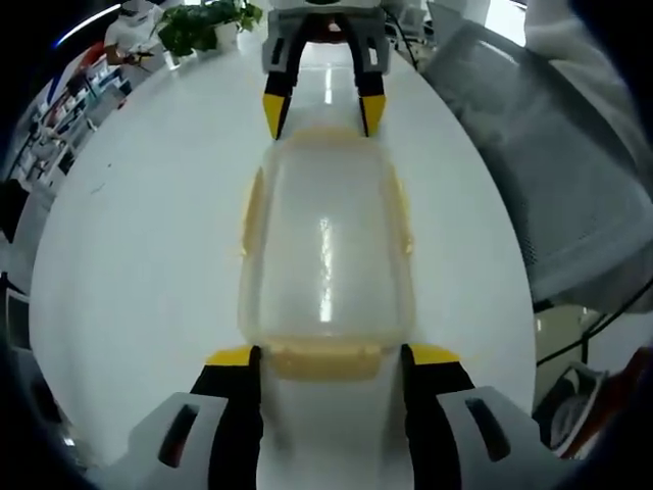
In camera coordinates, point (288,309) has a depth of 5.2in.
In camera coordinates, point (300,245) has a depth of 5.9in.
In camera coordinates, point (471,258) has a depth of 5.7in.
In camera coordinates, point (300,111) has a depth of 8.6in.
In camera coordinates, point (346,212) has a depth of 6.3in.
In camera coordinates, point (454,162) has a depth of 7.3in.
